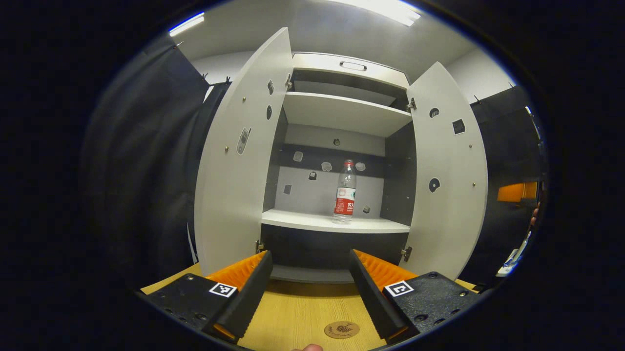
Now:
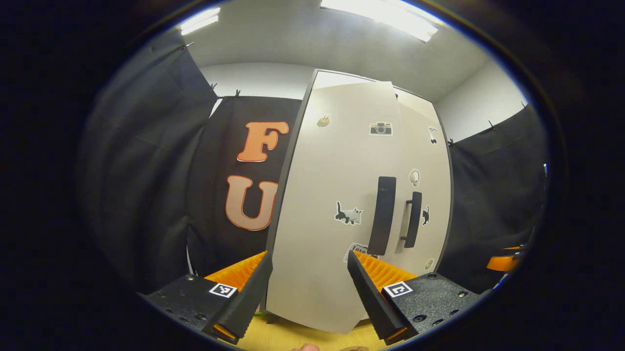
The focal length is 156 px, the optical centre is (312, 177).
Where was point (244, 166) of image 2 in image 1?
hidden
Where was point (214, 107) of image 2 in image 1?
[207, 93]
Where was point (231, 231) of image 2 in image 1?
hidden
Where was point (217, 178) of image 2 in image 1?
hidden
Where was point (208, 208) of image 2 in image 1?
hidden
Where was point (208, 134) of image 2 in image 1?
[203, 118]
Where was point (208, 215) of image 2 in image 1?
hidden
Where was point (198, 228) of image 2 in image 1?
hidden
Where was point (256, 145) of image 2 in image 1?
hidden
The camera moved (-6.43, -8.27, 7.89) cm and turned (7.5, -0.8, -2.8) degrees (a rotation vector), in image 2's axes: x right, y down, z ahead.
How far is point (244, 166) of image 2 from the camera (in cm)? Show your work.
In image 1: hidden, so can't triangulate
Depth ≈ 85.1 cm
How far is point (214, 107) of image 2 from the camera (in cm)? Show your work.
In image 1: (207, 93)
Lens distortion: too large to triangulate
Depth ≈ 87.0 cm
